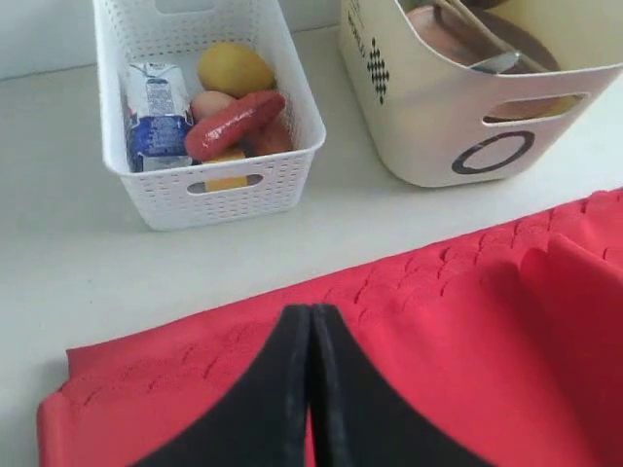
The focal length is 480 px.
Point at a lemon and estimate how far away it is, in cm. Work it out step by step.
Pixel: (235, 66)
Endpoints: (198, 70), (273, 70)
Apparent size = 273 - 198 = 75 px
Actual size ~ 6.5 cm
Distance from the camera = focal length * actual size / apparent size = 480 * 6.5 / 75 = 41.6 cm
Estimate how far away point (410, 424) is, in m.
0.069
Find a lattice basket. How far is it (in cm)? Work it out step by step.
Pixel: (196, 199)
Endpoints: (100, 117), (315, 103)
Apparent size = sqrt((315 - 100)**2 + (117 - 103)**2) = 215 px
Actual size ~ 14.6 cm
Distance from the camera = focal length * actual size / apparent size = 480 * 14.6 / 215 = 32.6 cm
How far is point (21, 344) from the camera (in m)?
0.321
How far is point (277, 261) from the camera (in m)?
0.376
